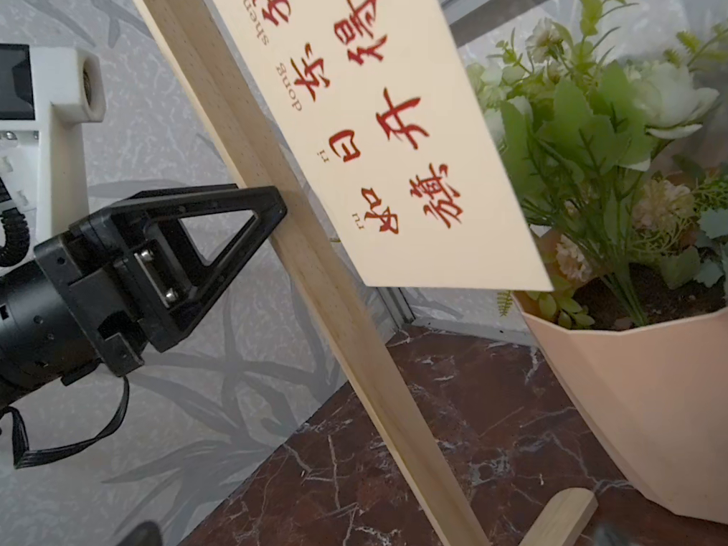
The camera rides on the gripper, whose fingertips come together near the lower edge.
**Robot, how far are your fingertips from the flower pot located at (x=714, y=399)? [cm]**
27.1 centimetres.

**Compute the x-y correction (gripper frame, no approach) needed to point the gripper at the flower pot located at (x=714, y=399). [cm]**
19.6 centimetres right, then 10.1 centimetres down.

